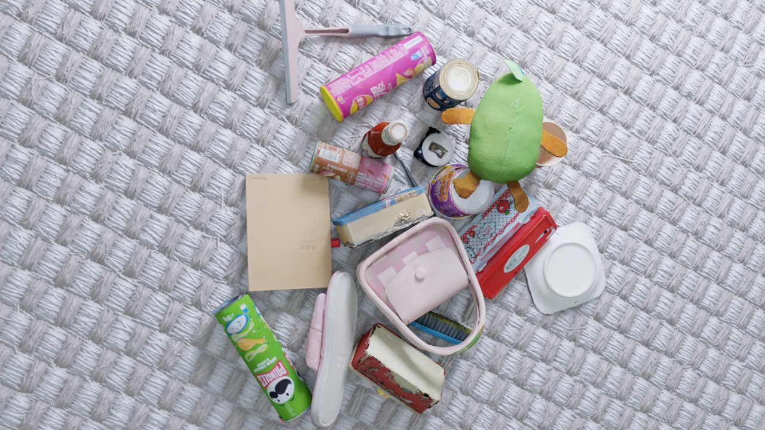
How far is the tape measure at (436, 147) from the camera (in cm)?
103.4
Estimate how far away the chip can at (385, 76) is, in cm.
99.4
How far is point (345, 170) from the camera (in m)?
0.966
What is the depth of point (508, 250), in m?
1.002
